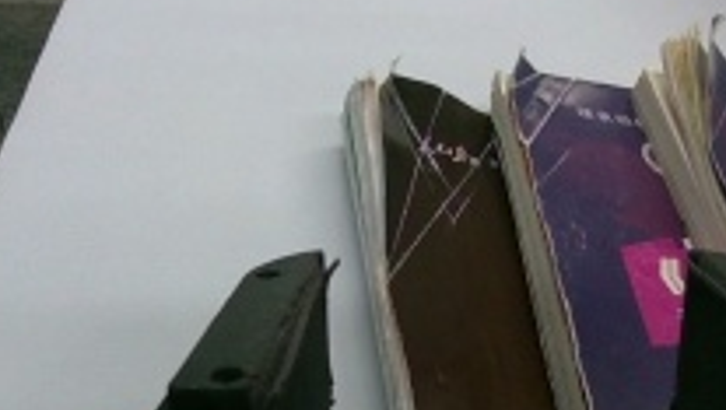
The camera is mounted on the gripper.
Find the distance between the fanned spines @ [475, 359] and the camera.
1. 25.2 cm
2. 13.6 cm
2
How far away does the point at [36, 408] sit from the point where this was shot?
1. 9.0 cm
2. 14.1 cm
2
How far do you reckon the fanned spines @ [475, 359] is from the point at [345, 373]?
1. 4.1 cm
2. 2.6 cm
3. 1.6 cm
2
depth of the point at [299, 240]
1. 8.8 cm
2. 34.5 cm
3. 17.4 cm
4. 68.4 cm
3
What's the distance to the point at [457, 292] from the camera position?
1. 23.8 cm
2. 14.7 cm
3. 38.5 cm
2
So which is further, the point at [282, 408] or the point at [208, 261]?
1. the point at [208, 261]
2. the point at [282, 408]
1
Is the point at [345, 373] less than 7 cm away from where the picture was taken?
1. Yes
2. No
2
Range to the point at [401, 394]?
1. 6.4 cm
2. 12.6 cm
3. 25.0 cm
2
